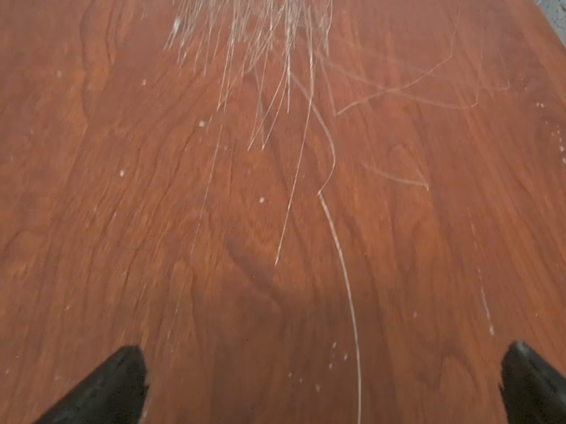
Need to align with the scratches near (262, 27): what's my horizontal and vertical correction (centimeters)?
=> The move is 5 centimetres left and 5 centimetres up.
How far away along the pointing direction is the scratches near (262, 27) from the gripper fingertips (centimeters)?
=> 20 centimetres from the fingertips.
